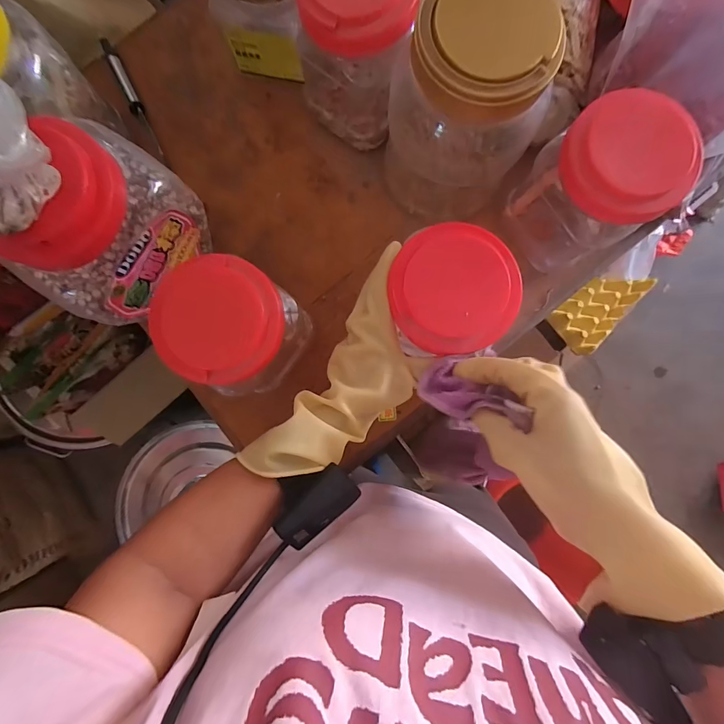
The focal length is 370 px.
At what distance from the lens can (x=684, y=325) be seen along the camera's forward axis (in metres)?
1.24

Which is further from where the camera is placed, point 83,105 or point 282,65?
point 282,65

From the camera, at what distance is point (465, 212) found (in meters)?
0.47

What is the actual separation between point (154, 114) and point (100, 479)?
118.7 cm

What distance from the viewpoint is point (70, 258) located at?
29.6 centimetres

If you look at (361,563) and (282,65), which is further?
(282,65)

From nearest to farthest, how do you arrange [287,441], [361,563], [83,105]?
[361,563], [287,441], [83,105]

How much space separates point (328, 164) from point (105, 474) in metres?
1.27

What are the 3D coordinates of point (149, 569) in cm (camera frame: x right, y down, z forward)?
(-15.1, 14.7, 25.9)

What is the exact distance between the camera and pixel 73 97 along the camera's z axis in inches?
15.35

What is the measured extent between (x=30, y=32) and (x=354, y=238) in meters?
0.37

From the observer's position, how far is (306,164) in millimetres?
480

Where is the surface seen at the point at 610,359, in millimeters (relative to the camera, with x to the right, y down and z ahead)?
(869, -9, 1280)

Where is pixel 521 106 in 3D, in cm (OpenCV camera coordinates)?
(13.4, -21.4, 30.7)

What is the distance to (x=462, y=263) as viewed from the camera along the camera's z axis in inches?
12.38

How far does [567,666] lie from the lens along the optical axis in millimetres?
203

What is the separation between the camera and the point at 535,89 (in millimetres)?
284

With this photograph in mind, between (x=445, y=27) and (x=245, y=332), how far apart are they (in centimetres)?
29.8

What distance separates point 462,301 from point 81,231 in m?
0.31

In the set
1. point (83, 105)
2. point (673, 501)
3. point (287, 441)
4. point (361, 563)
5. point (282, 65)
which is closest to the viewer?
point (361, 563)

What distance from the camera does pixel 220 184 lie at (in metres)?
0.48

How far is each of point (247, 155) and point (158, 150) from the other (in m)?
0.11
